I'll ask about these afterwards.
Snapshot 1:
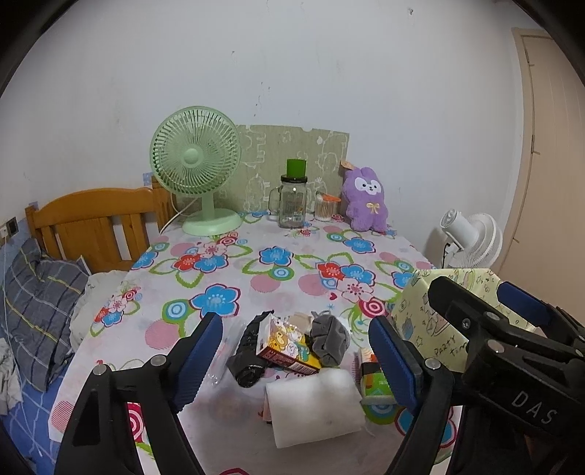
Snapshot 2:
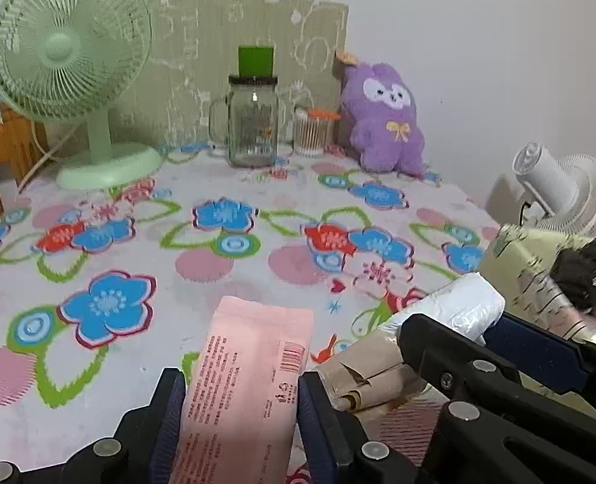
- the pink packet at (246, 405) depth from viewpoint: 4 inches
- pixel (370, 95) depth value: 23 inches
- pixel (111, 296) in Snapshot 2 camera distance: 11 inches
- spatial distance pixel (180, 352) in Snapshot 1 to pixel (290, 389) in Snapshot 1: 6 inches
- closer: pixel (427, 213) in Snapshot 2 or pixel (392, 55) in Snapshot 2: pixel (427, 213) in Snapshot 2
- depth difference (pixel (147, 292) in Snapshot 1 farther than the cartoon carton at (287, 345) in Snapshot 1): 4 inches
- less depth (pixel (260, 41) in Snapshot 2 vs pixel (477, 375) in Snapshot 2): pixel (477, 375) in Snapshot 2
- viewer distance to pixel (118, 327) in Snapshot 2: 10 inches
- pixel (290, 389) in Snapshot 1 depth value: 8 inches
